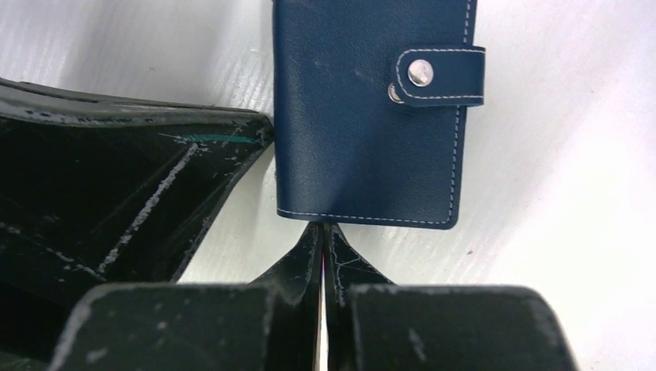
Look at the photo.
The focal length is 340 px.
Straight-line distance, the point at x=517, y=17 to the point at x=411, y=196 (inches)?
3.5 in
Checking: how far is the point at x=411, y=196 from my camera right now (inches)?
5.1 in
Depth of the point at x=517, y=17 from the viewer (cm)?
13.8 cm
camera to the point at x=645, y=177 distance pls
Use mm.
147 mm
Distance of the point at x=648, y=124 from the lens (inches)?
5.6 in
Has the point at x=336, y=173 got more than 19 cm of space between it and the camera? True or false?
false
